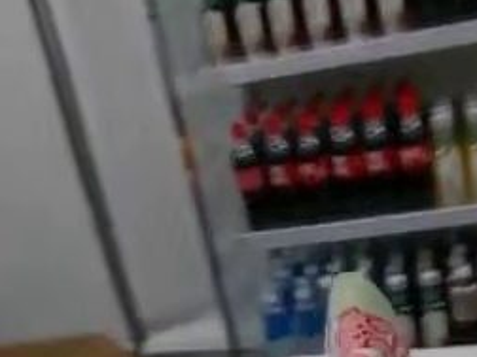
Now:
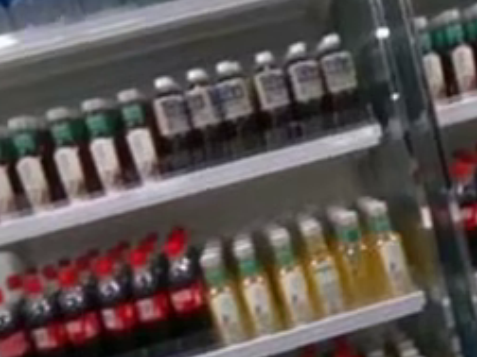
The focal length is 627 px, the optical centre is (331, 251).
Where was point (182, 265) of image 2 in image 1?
[414, 121]
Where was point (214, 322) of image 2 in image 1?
[437, 182]
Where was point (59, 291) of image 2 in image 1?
[296, 132]
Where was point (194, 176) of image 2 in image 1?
[439, 31]
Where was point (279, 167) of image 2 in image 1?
out of view
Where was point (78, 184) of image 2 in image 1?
[324, 29]
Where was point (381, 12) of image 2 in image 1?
out of view
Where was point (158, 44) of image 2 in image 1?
out of view
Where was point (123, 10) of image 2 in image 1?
out of view
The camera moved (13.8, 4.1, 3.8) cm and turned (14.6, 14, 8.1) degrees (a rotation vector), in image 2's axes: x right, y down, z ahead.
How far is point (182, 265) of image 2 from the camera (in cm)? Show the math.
In image 1: (414, 121)
Lens distortion: small
Corrected for the turn = (414, 121) rotated by (-14.6, -14, -8.1) degrees = (252, 284)
Shift in x = 252 − 182 = 70 px
Pixels from centre = 252 − 331 = -79 px
Depth = (focal length × move right − pixels from centre × move ahead) ÷ shift = (627 × 13.8 − (-79) × 3.8) ÷ 70 = (8652.6 − (-300.2)) ÷ 70 = 8952.8 ÷ 70 = 127.9 cm
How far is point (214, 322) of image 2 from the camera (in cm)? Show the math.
In image 1: (437, 182)
Lens distortion: small
Corrected for the turn = (437, 182) rotated by (-14.6, -14, -8.1) degrees = (283, 340)
Shift in x = 283 − 214 = 69 px
Pixels from centre = 283 − 331 = -48 px
Depth = (focal length × move right − pixels from centre × move ahead) ÷ shift = (627 × 13.8 − (-48) × 3.8) ÷ 69 = (8652.6 − (-182.4)) ÷ 69 = 8835 ÷ 69 = 128.0 cm
